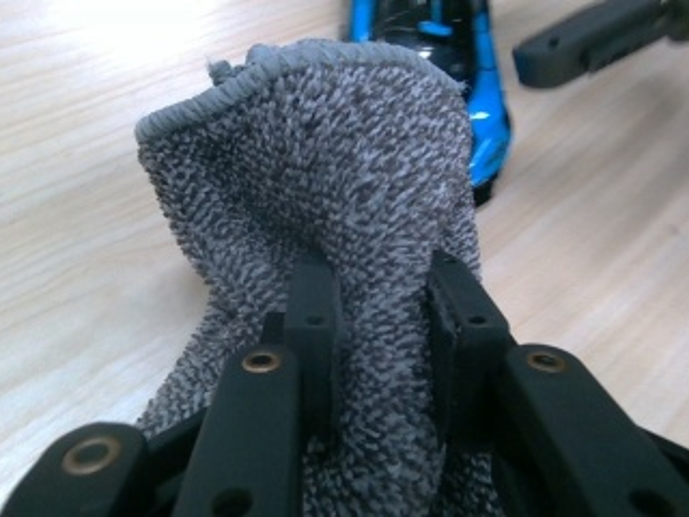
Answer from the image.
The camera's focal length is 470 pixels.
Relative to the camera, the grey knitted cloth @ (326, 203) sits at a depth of 8 cm.
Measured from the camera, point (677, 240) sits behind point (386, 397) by 13 cm.
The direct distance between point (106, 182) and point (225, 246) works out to 9 cm.
